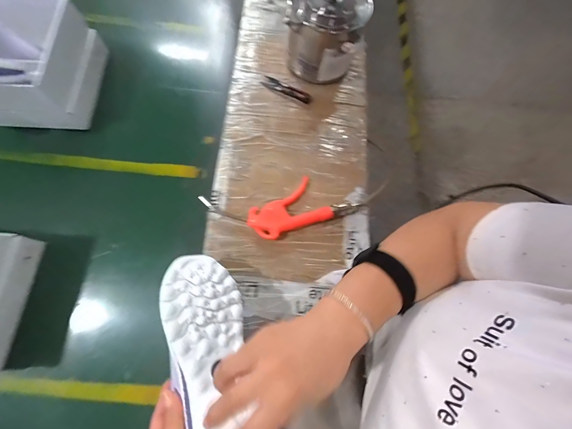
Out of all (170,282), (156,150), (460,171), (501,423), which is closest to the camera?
(501,423)

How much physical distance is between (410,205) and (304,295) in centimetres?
103.8

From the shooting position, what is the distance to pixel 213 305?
12.36 inches

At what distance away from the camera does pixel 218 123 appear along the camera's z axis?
0.548 m

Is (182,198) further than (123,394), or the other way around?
(182,198)

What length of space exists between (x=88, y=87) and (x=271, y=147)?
0.365 m

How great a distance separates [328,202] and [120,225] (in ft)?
1.185

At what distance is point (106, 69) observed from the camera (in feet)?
1.752

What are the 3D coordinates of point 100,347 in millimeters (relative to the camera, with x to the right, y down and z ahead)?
(-280, 200, 402)

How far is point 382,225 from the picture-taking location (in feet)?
4.082

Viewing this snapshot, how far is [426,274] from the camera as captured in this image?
27.8cm

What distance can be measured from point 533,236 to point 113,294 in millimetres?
527

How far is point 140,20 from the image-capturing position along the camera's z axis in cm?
113.4

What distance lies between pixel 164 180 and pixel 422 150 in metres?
1.319

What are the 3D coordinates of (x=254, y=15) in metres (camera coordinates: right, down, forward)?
(-0.070, -0.440, 0.588)

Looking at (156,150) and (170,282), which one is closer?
(170,282)

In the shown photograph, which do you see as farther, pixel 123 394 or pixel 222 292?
pixel 123 394

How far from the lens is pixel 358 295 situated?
0.274 m

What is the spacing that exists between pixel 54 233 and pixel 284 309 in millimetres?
401

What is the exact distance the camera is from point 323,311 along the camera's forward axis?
24.8 cm

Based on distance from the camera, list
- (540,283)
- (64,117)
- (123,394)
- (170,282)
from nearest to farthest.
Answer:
(540,283) < (170,282) < (123,394) < (64,117)

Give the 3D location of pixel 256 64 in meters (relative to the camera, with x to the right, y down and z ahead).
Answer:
(-0.060, -0.305, 0.541)

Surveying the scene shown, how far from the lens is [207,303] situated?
312 millimetres
